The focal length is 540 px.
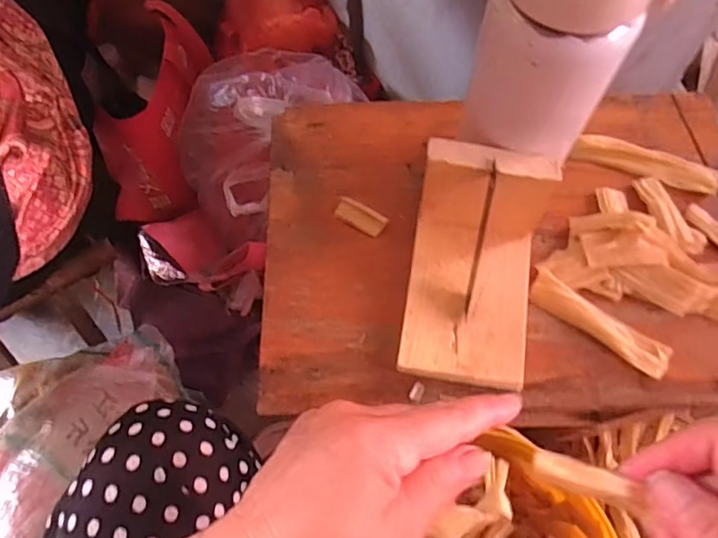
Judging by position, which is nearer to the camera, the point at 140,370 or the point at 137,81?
the point at 140,370

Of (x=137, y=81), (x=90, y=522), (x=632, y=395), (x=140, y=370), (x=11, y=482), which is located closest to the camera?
(x=90, y=522)

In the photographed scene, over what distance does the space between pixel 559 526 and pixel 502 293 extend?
0.992 feet

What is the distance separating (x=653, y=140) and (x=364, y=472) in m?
0.34

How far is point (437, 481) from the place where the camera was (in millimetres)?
228

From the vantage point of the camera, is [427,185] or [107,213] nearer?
[427,185]

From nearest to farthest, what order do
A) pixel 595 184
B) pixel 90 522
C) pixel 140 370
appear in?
pixel 90 522 → pixel 595 184 → pixel 140 370

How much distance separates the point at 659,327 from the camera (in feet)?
1.15

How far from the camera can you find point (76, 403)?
1.769 ft

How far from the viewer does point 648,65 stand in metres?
0.55

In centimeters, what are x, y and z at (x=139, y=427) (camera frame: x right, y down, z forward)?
(-12.8, 9.3, 31.8)

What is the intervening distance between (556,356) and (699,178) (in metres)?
0.17

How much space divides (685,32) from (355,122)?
14.32 inches

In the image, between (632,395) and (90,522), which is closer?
(90,522)

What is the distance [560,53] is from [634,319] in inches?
7.44

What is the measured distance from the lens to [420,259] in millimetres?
357

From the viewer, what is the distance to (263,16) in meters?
0.68

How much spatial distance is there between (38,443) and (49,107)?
312 mm

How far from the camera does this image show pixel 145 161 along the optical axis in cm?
65.1

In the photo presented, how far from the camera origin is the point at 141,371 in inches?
23.66

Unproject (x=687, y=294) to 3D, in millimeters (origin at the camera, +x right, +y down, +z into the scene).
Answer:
(210, 16, 347)

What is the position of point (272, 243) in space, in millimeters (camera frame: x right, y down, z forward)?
(-61, -18, 381)

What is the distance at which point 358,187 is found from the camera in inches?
15.57
